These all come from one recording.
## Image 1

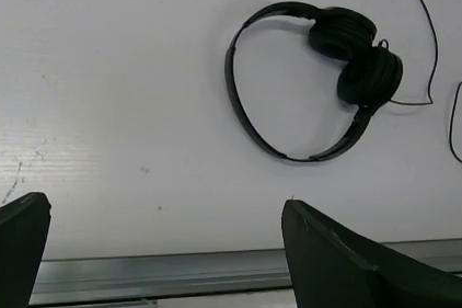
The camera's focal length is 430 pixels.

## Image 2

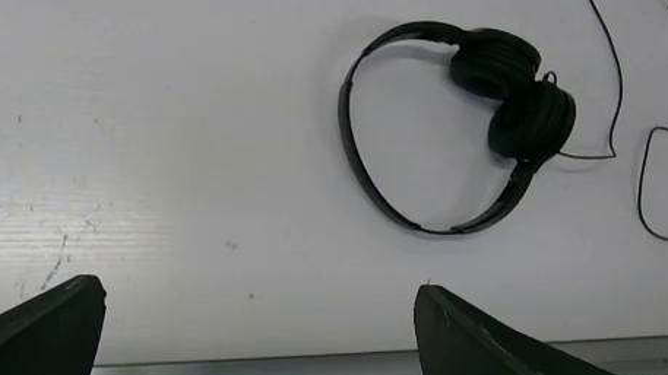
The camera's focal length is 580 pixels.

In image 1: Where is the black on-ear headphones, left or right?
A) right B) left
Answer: A
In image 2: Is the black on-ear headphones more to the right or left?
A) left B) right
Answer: B
